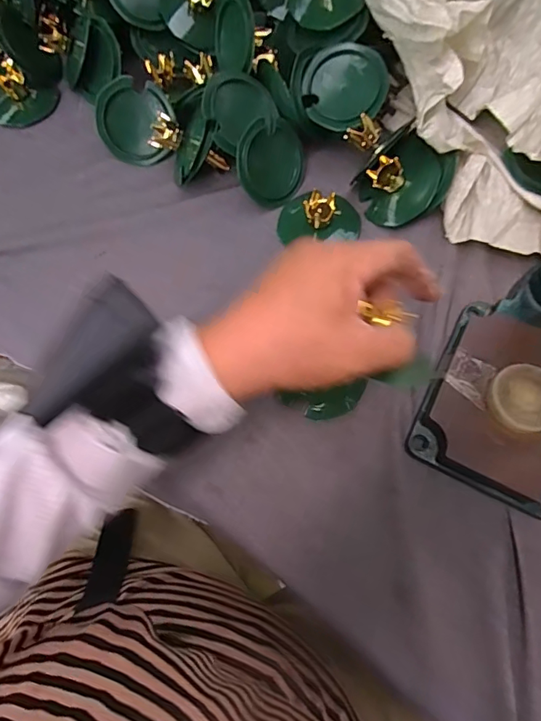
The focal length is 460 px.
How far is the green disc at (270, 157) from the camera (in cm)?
43.4
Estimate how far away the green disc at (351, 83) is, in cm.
42.0
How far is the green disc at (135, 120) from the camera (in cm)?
46.1
